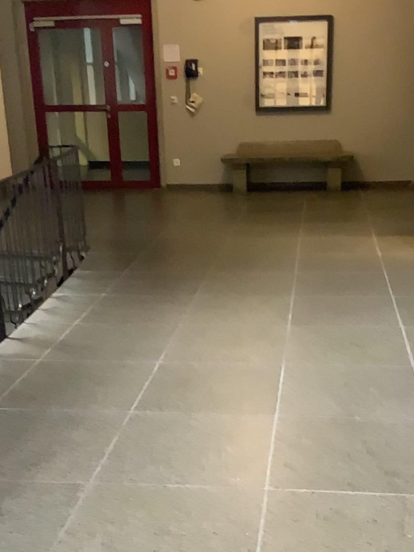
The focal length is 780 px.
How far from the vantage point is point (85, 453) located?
325 centimetres

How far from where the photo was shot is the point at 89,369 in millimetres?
4172

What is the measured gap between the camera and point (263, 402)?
3699mm

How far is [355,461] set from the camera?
3.10m

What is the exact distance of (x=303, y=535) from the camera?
2.60m

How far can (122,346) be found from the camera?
448cm

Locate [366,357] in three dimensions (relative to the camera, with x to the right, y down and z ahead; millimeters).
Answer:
(866, 443, 4214)

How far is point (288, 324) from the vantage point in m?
4.77

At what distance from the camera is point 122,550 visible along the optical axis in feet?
8.40

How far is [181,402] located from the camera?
12.2 ft
